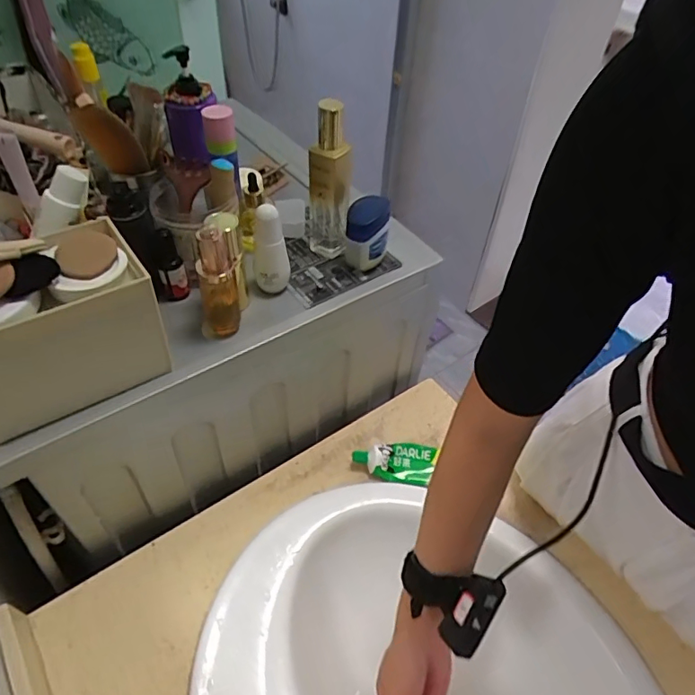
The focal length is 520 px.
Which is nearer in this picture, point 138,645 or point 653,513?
point 653,513

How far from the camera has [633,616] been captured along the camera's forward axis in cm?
60.6

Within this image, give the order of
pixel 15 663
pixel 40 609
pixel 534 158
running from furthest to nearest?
1. pixel 534 158
2. pixel 40 609
3. pixel 15 663

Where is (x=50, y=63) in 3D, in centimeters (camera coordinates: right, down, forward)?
(-80.5, -77.0, 141.1)

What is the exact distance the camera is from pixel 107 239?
486 millimetres

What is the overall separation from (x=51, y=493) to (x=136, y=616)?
0.17 metres

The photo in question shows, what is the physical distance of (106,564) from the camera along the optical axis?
63.5 cm

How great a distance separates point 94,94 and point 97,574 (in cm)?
76.1

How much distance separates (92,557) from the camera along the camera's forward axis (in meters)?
0.63

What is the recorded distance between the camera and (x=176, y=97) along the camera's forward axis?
70.6cm

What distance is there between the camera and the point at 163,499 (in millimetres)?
640

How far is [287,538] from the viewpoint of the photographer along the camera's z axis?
647 mm

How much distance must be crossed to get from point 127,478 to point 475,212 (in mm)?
1663

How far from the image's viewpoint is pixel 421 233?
1853 mm

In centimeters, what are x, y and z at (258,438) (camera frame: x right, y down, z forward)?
(-11.9, 12.2, 69.4)

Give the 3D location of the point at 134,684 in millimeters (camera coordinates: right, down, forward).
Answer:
(-221, 349, 539)

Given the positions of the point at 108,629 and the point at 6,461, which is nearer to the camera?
the point at 6,461

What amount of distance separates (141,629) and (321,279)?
448 mm

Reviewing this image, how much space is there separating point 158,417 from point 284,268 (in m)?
0.22

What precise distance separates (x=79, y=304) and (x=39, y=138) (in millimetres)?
341

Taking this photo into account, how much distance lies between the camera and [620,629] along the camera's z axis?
23.81 inches

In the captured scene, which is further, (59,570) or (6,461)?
(59,570)

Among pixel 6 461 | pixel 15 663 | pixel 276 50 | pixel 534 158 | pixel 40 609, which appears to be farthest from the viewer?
pixel 276 50
